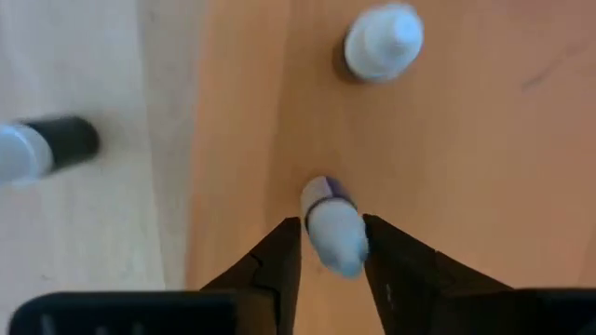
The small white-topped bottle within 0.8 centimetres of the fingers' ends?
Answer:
nope
